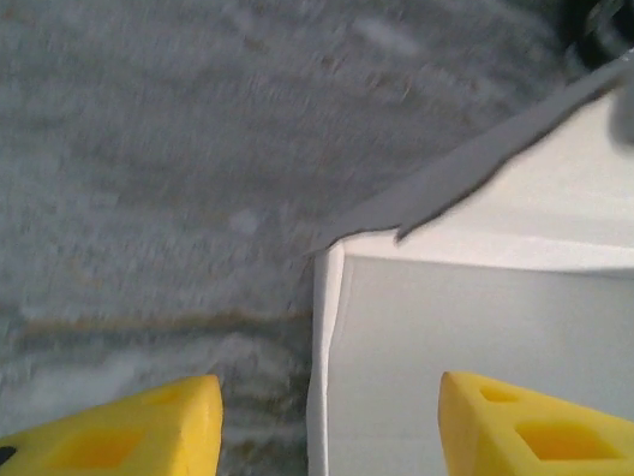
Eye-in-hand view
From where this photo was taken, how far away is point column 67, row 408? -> Roughly 166 millimetres.
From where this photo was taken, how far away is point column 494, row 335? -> Roughly 201 millimetres.
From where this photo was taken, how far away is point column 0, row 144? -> Roughly 179 millimetres.
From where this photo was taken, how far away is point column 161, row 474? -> Roughly 65 millimetres.
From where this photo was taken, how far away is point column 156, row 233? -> Roughly 184 millimetres.
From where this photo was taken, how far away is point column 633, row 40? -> Roughly 196 millimetres.
